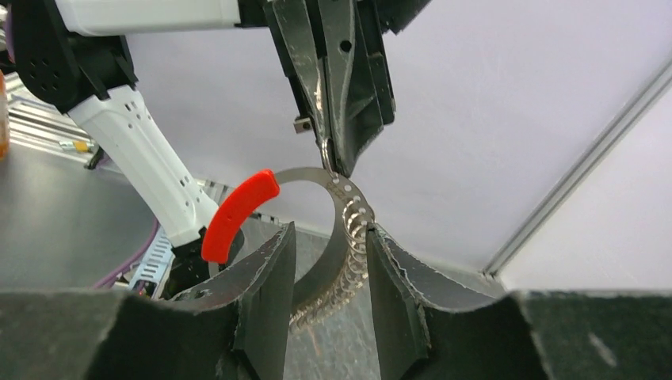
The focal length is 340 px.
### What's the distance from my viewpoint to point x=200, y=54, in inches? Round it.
25 in

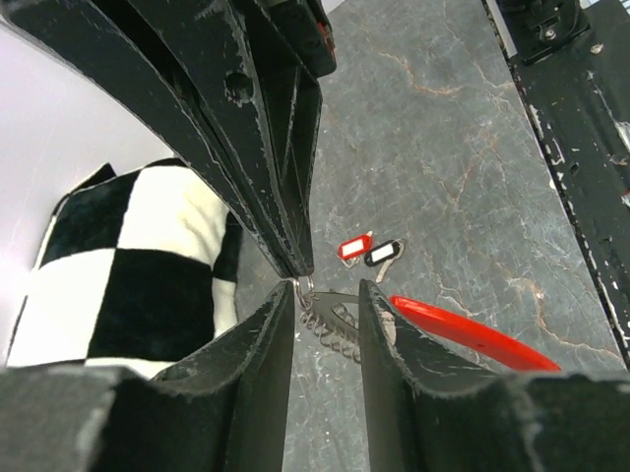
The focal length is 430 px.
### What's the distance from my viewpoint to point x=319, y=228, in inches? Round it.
23 in

